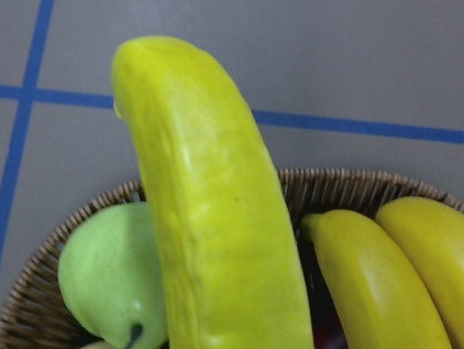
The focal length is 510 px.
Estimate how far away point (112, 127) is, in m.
0.349
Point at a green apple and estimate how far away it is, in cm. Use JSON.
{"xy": [110, 284], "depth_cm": 22.8}
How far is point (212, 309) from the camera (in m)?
0.115
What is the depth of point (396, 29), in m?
0.391
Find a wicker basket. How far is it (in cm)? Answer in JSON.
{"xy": [34, 331], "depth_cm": 27.4}
